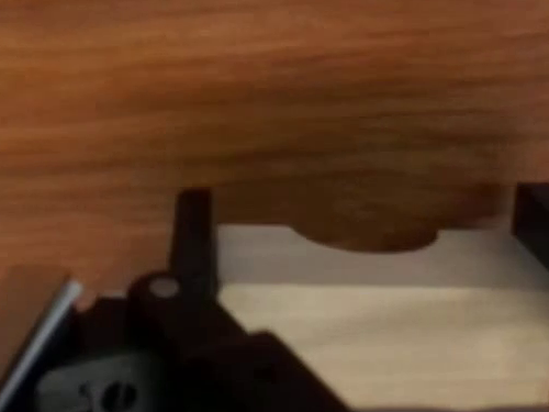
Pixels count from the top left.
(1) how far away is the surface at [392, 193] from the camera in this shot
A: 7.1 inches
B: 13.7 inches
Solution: A: 7.1 inches
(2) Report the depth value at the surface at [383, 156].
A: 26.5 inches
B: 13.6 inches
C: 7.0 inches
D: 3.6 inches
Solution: C: 7.0 inches
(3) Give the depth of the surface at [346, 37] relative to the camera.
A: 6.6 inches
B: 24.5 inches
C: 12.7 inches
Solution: A: 6.6 inches
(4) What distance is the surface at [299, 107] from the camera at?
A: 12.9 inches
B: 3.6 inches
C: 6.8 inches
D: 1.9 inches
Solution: C: 6.8 inches
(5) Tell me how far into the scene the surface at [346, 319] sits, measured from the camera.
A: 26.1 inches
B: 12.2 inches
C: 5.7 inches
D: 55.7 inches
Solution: C: 5.7 inches
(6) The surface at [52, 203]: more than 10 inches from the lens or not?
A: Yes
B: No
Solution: B: No
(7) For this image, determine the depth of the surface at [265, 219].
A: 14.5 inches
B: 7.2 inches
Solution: B: 7.2 inches
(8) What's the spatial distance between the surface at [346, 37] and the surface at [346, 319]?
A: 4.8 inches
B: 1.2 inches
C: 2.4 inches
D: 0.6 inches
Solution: C: 2.4 inches
